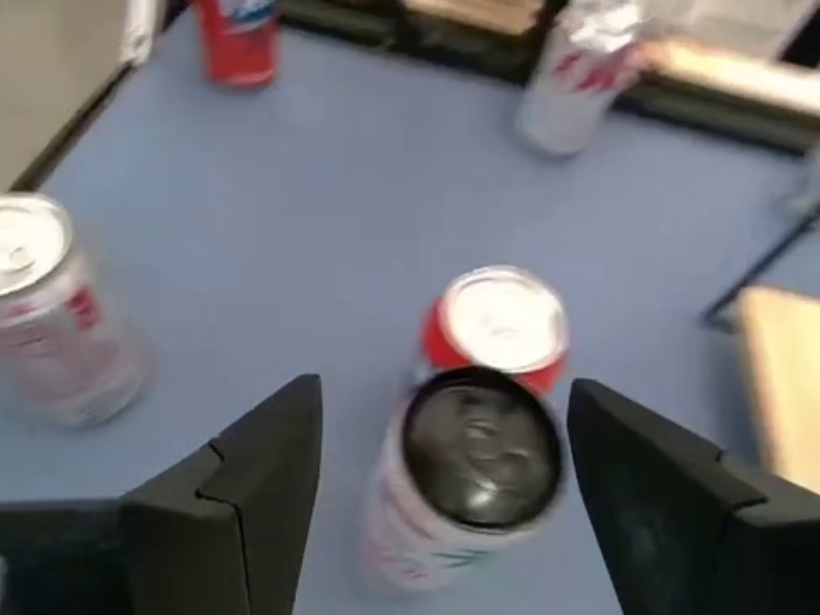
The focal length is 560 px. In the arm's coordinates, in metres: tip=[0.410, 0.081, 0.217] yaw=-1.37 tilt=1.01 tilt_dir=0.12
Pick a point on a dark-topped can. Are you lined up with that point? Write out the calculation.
Dark-topped can: at (480, 453)
Going straight down, the gripper lands at: (405, 514)
Error right in the image ≈ 0.023 m
Error up in the image ≈ 0.018 m
Image right, in the arm's axes = (cos(yaw), sin(yaw)) = (cos(-1.37), sin(-1.37)) = (0.199, -0.980)
Image up, in the arm's axes = (-sin(yaw), cos(yaw)) = (0.980, 0.199)
Move = error right · image right + error up · image up = 0.023 · (0.199, -0.980) + 0.018 · (0.980, 0.199) = (0.022, -0.019) m
New position = tip + move = (0.410, 0.081) + (0.022, -0.019) = (0.432, 0.062) m
Distance to move = √(0.022² + (-0.019)²) = 0.029 m
Lined up (within 0.02 m)? 0.029 ≥ 0.02, so no
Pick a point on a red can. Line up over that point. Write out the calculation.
Red can: at (503, 325)
Going straight down, the gripper lands at: (405, 514)
Error right in the image ≈ 0.047 m
Error up in the image ≈ 0.089 m
Image right, in the arm's axes = (cos(yaw), sin(yaw)) = (cos(-1.37), sin(-1.37)) = (0.199, -0.980)
Image up, in the arm's axes = (-sin(yaw), cos(yaw)) = (0.980, 0.199)
Move = error right · image right + error up · image up = 0.047 · (0.199, -0.980) + 0.089 · (0.980, 0.199) = (0.097, -0.028) m
New position = tip + move = (0.410, 0.081) + (0.097, -0.028) = (0.507, 0.053) m
Distance to move = √(0.097² + (-0.028)²) = 0.101 m
Lined up to begin with (within 0.02 m)? 0.101 ≥ 0.02, so no
